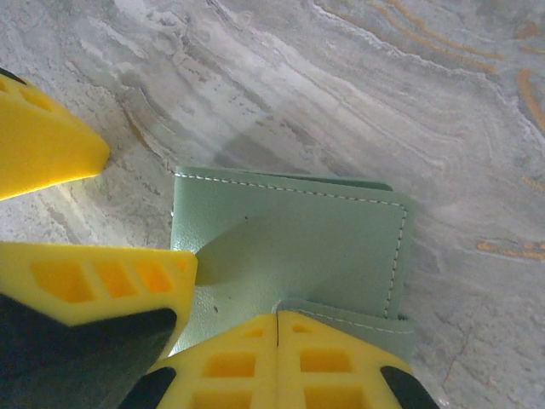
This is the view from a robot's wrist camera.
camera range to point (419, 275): 10.4 centimetres
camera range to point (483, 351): 10.0 centimetres
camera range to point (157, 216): 13.2 centimetres
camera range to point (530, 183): 9.4 centimetres
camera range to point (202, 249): 10.9 centimetres
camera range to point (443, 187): 10.0 centimetres
